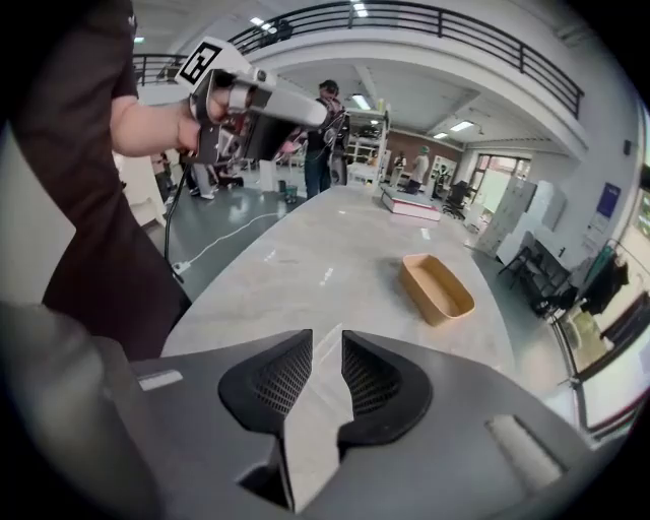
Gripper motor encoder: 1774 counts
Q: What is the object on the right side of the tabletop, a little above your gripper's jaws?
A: An open, tan, box-like tray
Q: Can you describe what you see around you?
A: I'm looking over a pale, glossy table in a large indoor space, with my gripper's dark jaws at the bottom of the view. A person in dark clothing stands at the left holding a handheld device with a black-and-white marker on it. Farther back there are more people, some equipment and a curved balcony with a black railing.
Q: Which of these is closer to the viewer: the spot at pixel x=465, y=214 or the spot at pixel x=265, y=175?
A: spot at pixel x=265, y=175
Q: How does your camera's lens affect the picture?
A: It's a wide fisheye view, with curved lines and dark corners.
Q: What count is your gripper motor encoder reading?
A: 1774 counts
